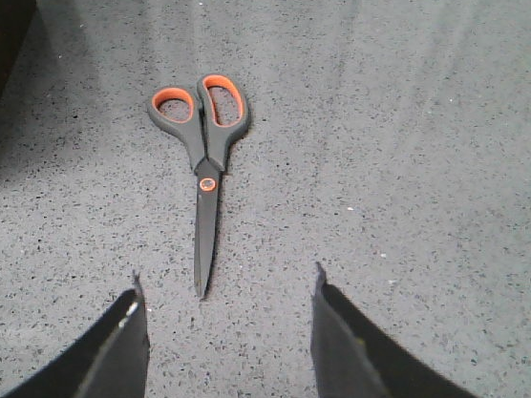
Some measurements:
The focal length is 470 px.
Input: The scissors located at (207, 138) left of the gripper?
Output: Yes
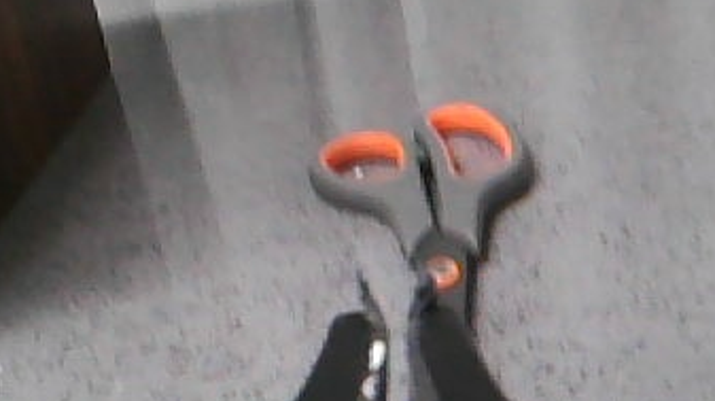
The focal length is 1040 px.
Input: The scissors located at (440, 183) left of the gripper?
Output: No
